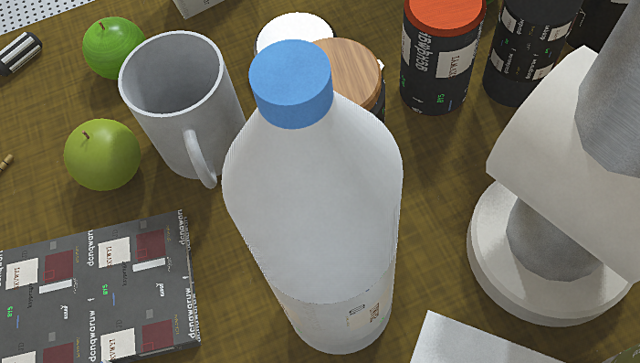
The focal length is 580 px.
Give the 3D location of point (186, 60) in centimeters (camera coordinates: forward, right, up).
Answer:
(52.3, -12.2, 11.0)

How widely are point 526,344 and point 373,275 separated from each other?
20.9cm

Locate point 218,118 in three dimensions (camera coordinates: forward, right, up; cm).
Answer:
(48.5, -8.6, 5.3)

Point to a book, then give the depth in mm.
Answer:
(89,302), 485 mm

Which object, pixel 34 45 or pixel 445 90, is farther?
pixel 34 45

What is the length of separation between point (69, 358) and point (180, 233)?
131 mm

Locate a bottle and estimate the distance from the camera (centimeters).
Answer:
[317,198], 24.0 centimeters

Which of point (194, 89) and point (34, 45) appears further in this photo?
point (34, 45)

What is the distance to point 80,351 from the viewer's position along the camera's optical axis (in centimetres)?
46.7

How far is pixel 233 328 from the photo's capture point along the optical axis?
0.482 meters

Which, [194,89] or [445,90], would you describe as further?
[194,89]

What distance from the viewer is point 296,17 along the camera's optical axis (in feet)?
1.914

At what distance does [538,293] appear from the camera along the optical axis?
43.9 centimetres

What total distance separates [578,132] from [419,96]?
0.229m

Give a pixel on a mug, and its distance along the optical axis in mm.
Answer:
[175,87], 550 mm

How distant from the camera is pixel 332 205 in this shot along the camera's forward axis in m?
0.243

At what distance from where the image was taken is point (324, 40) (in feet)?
1.455

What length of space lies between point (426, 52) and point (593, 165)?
20.0 cm

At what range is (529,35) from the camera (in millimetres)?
466

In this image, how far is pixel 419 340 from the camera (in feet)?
1.388
